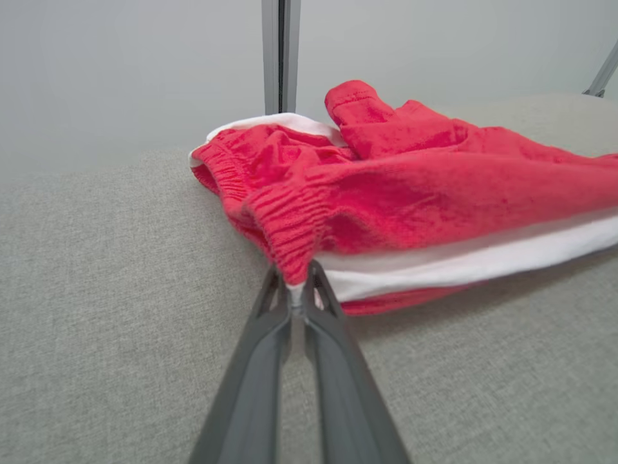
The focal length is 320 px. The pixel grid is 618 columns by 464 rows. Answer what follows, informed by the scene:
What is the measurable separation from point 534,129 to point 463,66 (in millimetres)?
471

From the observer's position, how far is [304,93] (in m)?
0.650

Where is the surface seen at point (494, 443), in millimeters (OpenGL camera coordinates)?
(75, -86, -122)

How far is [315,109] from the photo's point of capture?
26.82 inches

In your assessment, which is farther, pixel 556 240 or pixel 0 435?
pixel 556 240

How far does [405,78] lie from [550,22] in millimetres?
402

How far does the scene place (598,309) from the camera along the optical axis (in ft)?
0.569

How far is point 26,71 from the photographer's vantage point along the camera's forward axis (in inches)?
17.59

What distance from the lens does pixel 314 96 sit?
2.176 ft

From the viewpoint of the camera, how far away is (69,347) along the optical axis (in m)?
0.140

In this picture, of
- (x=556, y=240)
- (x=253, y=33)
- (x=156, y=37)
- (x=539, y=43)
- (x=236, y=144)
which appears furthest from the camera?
(x=539, y=43)

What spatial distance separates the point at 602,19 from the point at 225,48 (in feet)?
3.182

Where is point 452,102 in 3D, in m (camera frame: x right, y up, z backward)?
(0.358, 0.325, -0.807)

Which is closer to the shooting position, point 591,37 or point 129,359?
point 129,359

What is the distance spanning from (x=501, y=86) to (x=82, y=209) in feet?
3.187

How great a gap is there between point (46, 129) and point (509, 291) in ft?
2.199

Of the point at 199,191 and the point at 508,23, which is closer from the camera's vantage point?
the point at 199,191

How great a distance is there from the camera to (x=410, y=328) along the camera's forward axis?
0.156 m

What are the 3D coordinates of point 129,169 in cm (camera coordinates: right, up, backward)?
(-15.4, 5.3, -26.7)

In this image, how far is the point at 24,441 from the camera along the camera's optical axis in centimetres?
11.0

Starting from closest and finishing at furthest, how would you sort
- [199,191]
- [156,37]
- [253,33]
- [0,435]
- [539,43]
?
1. [0,435]
2. [199,191]
3. [156,37]
4. [253,33]
5. [539,43]

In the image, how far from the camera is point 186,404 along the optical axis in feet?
0.409
